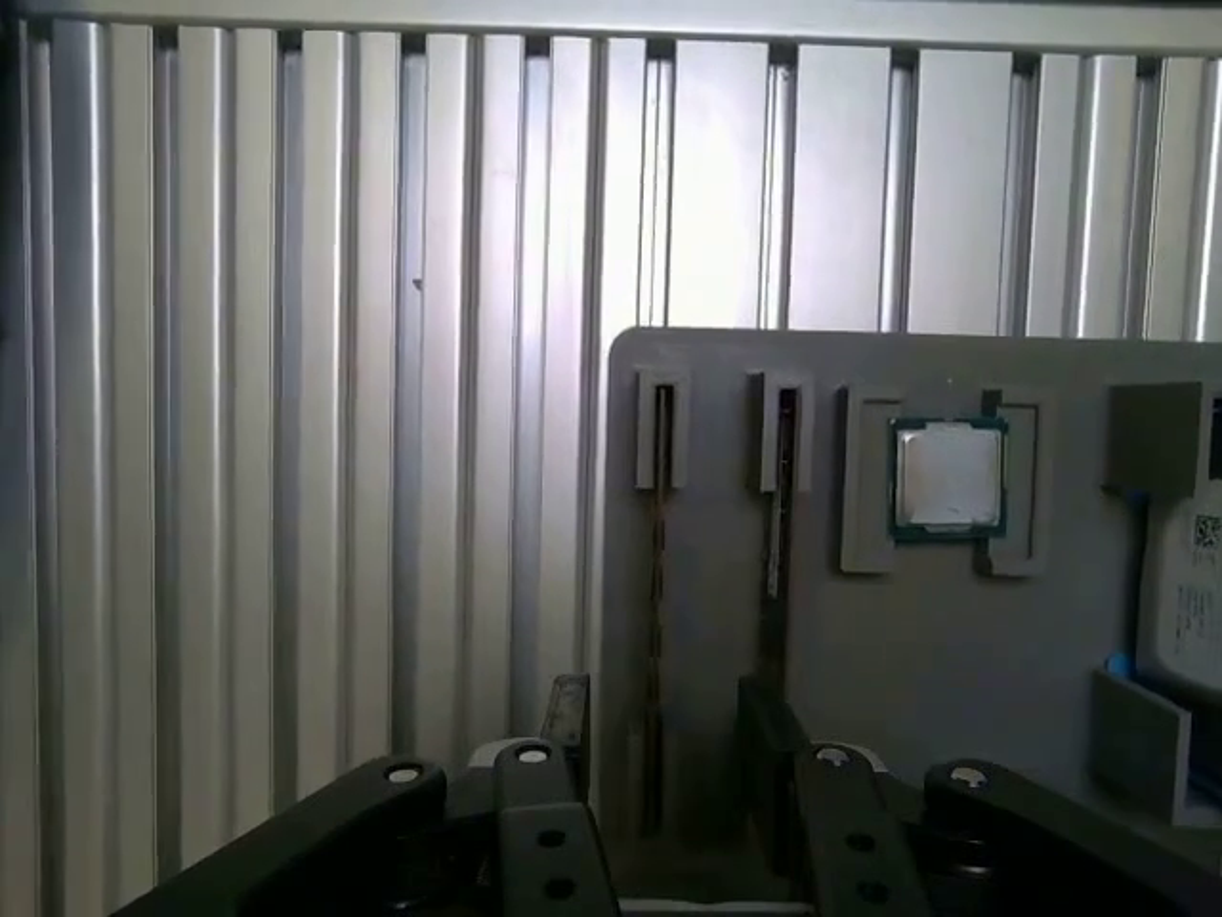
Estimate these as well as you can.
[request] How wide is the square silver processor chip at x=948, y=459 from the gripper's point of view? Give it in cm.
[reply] Approximately 3.3 centimeters.
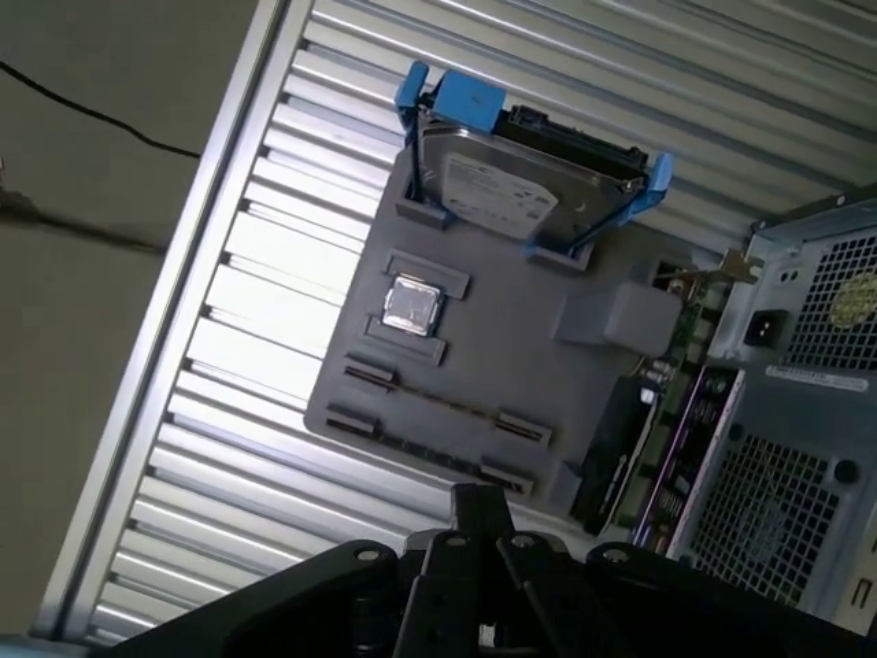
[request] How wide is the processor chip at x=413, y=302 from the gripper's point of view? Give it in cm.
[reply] Approximately 3.5 centimeters.
